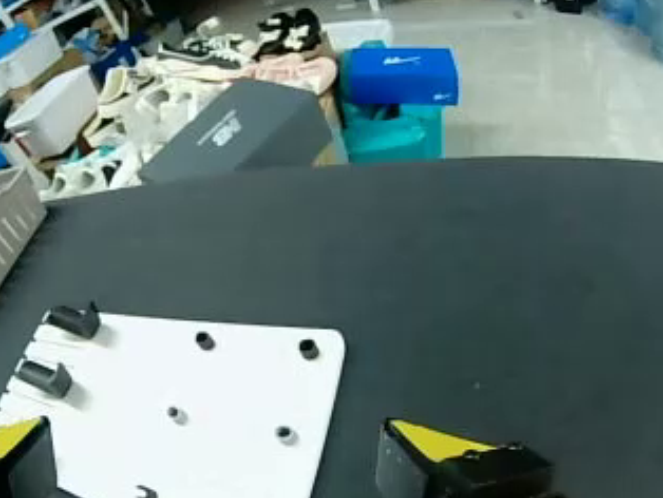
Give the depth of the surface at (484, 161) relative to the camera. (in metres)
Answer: approximately 0.397 metres
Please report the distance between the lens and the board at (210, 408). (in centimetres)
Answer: approximately 27.8 centimetres
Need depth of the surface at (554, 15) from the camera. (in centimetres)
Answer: approximately 224.6 centimetres
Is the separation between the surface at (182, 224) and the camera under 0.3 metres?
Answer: no
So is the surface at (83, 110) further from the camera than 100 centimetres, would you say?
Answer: yes
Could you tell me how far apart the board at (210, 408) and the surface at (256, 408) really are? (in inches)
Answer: approximately 1.3 inches
